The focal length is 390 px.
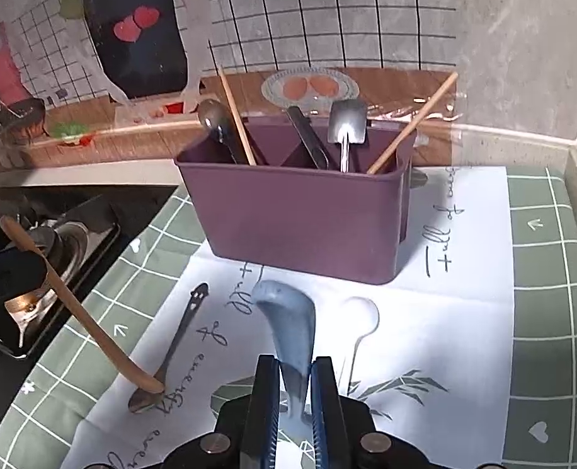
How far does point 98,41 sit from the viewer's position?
47.2 centimetres

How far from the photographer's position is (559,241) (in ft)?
0.935

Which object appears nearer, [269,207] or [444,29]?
[269,207]

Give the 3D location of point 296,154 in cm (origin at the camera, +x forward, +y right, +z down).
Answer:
(33.0, 0.7, -6.9)

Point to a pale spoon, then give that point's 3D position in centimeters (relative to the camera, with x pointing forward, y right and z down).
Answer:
[360, 325], at (29.1, 5.6, 7.0)

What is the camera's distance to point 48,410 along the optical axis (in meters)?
0.256

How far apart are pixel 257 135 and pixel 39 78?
504 mm

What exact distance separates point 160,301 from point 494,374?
292 millimetres

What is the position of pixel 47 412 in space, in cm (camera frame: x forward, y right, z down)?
(25.5, -20.5, 14.4)

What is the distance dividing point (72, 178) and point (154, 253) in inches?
14.02

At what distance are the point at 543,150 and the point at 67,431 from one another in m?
0.537

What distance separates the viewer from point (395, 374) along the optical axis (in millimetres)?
254

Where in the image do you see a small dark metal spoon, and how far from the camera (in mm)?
(182, 327), 322 mm

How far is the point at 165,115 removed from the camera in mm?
531

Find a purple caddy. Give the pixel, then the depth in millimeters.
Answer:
[303,224], 303 millimeters

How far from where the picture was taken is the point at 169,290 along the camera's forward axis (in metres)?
0.357

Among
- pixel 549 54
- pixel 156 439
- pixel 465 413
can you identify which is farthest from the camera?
pixel 549 54

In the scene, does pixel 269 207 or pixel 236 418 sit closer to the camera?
pixel 236 418

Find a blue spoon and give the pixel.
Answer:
(291,325)

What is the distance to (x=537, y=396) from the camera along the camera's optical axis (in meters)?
0.208

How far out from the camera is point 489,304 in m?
0.277
